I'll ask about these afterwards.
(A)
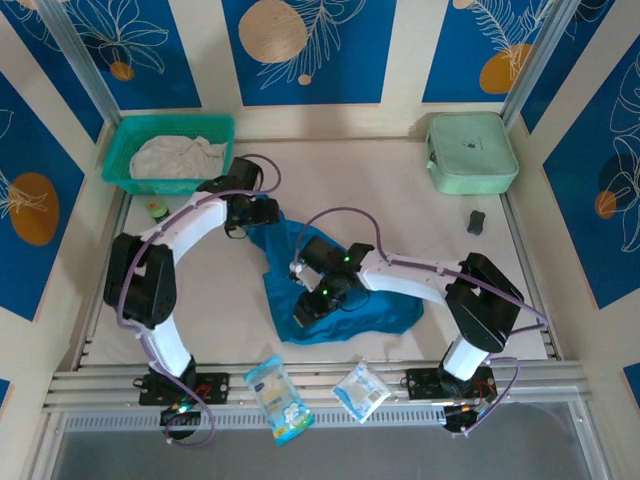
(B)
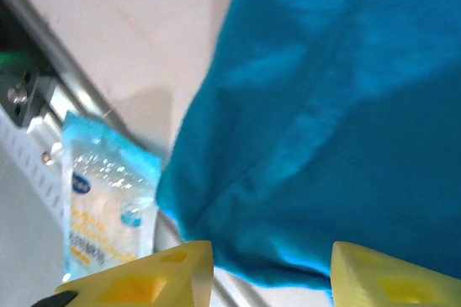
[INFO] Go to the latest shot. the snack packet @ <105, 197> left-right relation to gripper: Left
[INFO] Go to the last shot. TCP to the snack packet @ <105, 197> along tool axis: 103 mm
